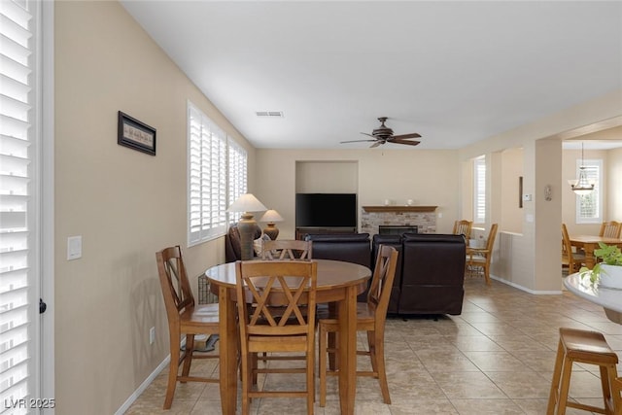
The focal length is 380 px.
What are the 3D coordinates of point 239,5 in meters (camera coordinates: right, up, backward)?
(-0.47, 1.34, -2.50)

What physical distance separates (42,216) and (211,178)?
2984 millimetres

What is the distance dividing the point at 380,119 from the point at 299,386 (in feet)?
13.1

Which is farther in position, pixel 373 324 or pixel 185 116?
pixel 185 116

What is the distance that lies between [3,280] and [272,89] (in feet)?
10.9

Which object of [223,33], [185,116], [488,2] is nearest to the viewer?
[488,2]

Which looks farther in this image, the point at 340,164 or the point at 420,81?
the point at 340,164

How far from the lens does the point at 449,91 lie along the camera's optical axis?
4.37m

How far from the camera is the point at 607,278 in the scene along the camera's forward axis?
6.71 feet

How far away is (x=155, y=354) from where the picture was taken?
121 inches

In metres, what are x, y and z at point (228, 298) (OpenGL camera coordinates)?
(-0.52, -0.58, -2.40)

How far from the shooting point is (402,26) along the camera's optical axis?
2793mm

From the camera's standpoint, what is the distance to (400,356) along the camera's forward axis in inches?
138

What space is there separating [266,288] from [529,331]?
3.44 metres

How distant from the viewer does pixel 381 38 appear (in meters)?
2.99

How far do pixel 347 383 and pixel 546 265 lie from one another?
4826 mm

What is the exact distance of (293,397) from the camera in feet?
8.29

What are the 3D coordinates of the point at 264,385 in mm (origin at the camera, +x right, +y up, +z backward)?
(-357, -1377, -2932)

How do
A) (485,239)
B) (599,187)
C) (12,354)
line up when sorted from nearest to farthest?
(12,354), (485,239), (599,187)

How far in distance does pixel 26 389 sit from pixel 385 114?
193 inches

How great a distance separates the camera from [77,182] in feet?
6.63

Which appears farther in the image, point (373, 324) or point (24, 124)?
point (373, 324)

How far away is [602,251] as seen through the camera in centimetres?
213
